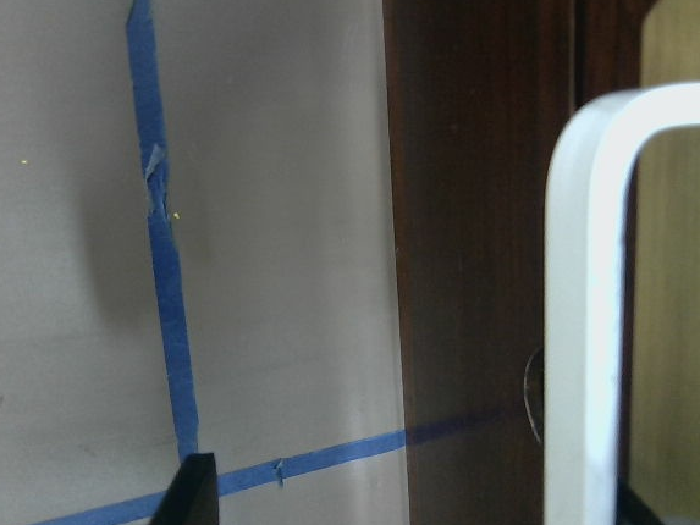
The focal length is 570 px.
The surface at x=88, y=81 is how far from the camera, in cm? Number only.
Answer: 21
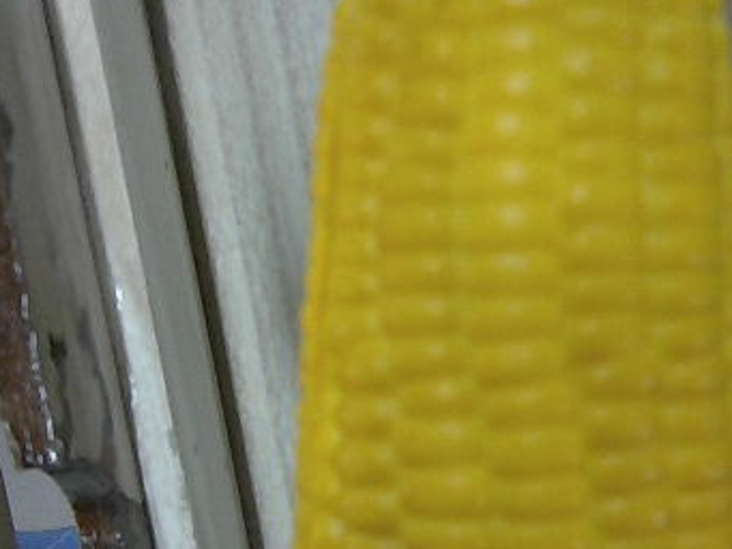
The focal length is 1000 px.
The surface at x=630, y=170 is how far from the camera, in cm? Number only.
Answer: 11
